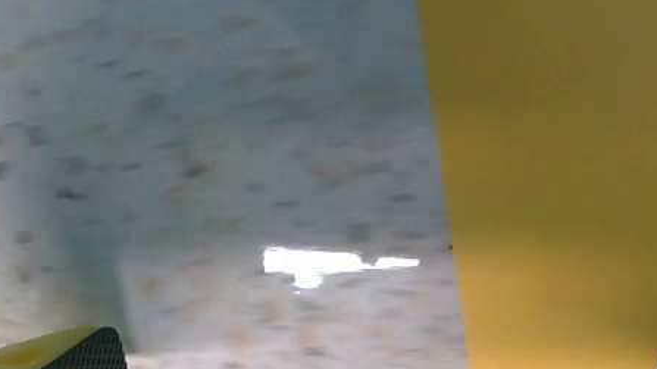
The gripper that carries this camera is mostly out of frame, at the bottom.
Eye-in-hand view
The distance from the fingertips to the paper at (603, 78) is 2in.
